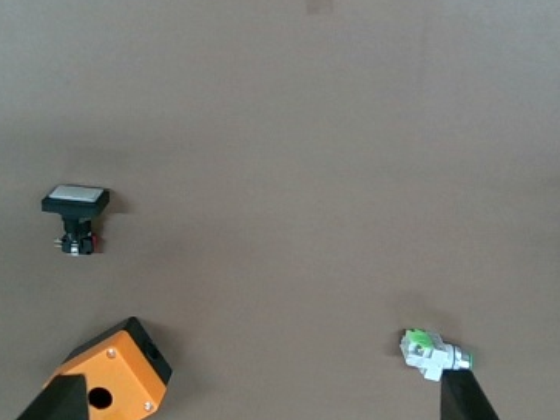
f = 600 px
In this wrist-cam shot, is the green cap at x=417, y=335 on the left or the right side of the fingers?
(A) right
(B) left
A
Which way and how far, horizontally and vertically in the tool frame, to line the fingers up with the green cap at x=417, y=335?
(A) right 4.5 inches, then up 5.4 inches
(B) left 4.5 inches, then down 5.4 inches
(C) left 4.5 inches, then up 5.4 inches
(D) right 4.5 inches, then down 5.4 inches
D
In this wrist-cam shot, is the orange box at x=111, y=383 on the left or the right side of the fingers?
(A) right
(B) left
B
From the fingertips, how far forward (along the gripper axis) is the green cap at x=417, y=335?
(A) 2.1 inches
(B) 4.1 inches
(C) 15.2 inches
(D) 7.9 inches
C
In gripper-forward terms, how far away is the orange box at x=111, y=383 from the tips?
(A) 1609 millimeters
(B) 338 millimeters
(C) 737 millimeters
B
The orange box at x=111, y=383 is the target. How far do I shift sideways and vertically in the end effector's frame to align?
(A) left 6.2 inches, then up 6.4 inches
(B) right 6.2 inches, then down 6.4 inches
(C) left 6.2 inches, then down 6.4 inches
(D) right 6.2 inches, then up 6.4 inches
C
